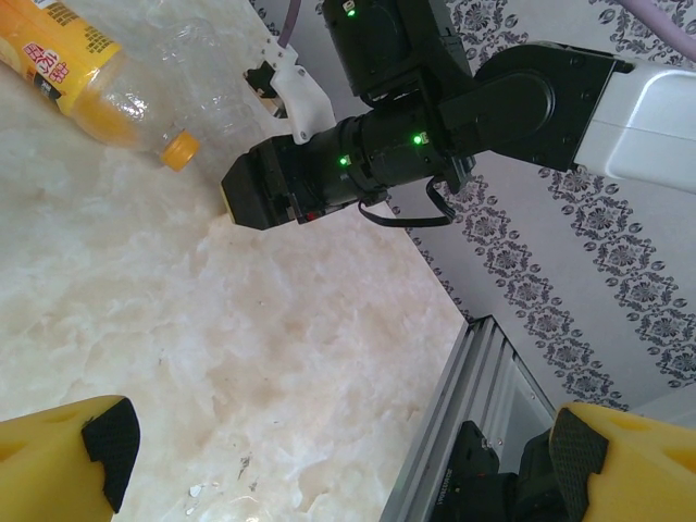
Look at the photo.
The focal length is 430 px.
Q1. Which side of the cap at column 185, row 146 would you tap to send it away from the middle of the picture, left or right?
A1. right

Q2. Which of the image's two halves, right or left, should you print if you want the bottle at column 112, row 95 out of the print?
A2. right

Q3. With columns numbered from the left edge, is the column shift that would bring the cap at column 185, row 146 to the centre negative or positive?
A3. positive

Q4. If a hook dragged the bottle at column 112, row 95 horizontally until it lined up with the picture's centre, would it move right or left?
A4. right

